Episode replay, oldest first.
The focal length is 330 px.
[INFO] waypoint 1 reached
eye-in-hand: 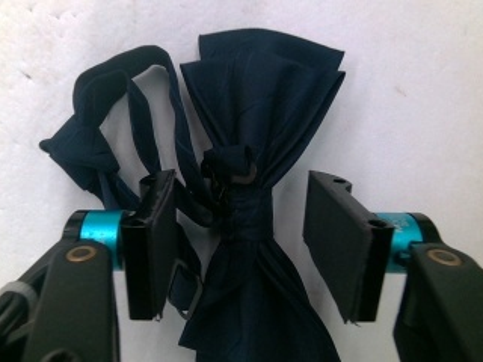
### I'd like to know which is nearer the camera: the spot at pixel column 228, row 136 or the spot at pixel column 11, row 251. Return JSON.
{"answer": "spot at pixel column 228, row 136"}

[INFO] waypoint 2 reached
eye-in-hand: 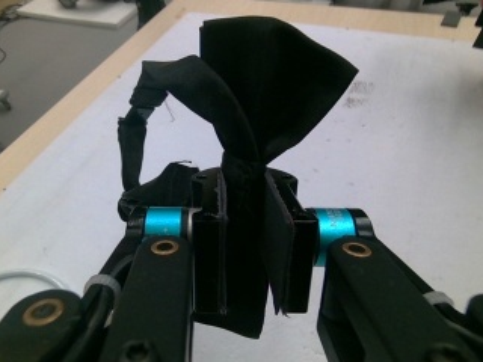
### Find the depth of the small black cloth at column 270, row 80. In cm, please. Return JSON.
{"answer_cm": 8.6}

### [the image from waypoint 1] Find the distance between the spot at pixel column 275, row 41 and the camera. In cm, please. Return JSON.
{"answer_cm": 10.8}

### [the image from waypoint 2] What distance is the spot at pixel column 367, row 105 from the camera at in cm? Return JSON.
{"answer_cm": 36.4}

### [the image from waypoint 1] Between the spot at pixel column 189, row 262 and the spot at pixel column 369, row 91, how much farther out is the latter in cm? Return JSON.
{"answer_cm": 2.0}

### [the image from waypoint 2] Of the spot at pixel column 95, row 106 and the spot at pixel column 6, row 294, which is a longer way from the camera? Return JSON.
{"answer": "spot at pixel column 95, row 106"}

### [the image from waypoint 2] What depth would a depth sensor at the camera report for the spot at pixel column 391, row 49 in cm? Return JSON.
{"answer_cm": 43.0}

